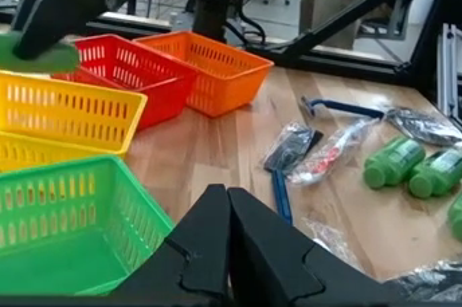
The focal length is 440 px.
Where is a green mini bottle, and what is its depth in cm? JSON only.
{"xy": [390, 164], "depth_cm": 47.5}
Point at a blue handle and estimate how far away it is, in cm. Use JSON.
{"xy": [280, 188], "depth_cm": 44.6}
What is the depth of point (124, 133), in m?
0.480
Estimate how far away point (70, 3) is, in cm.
33.4
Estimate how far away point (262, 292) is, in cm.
7.0
